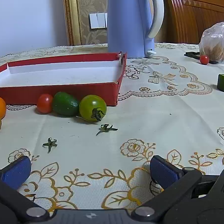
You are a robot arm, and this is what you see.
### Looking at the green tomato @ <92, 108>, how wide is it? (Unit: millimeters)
It's about 34 mm across.

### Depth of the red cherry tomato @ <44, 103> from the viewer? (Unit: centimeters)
About 25.5 cm.

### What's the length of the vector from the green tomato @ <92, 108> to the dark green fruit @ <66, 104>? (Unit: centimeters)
4.1 cm

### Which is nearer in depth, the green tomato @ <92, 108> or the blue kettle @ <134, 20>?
Should be the green tomato.

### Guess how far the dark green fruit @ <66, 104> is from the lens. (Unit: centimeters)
The depth is 23.9 cm.

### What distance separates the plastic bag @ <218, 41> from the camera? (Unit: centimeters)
It's about 38.9 cm away.

